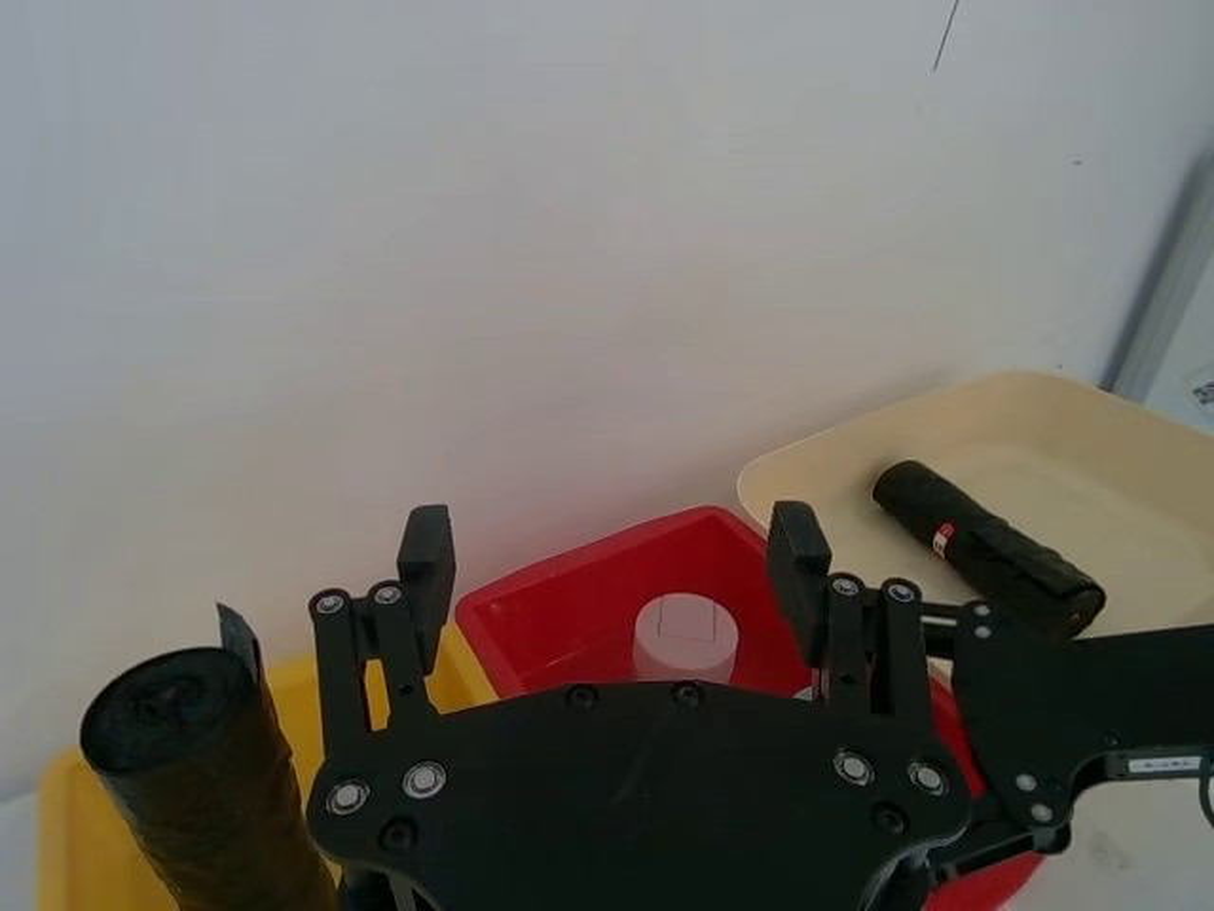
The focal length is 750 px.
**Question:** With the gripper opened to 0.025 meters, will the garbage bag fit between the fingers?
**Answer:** No

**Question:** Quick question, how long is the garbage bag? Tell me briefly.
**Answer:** I'd say 0.175 meters.

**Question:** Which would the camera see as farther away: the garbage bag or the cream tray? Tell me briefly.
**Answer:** The cream tray is farther.

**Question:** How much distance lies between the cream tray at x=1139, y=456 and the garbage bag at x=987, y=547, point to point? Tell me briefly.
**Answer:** Just about 0.224 meters.

